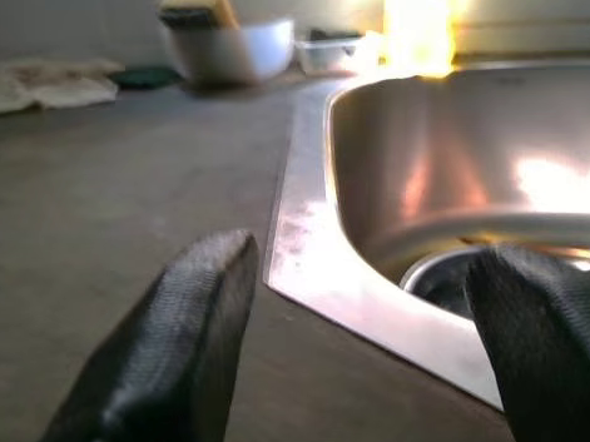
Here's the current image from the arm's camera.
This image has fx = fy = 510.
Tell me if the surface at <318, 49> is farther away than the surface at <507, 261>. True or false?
True
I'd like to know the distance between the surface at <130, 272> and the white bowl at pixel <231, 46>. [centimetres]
34.4 centimetres
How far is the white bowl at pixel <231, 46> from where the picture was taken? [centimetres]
49.0 centimetres
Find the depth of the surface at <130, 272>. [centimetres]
20.1 centimetres
